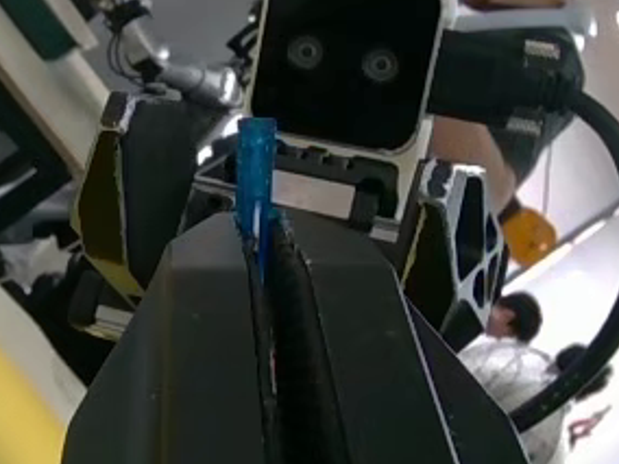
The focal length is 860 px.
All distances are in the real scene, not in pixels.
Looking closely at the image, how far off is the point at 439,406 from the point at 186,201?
0.452 ft

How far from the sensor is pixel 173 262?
79mm

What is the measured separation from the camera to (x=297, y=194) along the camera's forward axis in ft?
0.673

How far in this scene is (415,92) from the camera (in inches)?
8.34

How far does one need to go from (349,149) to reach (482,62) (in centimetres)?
3.9

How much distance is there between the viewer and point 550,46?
8.74 inches

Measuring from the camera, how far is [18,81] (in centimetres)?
134.3

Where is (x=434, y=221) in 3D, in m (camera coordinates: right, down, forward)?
(0.025, -0.002, 0.180)

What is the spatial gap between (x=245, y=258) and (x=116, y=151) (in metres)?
0.096

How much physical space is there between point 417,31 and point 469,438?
156 mm

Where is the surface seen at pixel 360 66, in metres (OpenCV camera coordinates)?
(0.012, -0.041, 0.215)

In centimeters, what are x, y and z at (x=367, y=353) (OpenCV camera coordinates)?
(0.4, 1.0, 7.0)

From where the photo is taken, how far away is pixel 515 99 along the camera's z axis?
0.705ft

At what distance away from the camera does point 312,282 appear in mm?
77

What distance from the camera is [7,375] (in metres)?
0.554

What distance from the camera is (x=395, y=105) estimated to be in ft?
0.695

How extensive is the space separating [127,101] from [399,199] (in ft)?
0.222
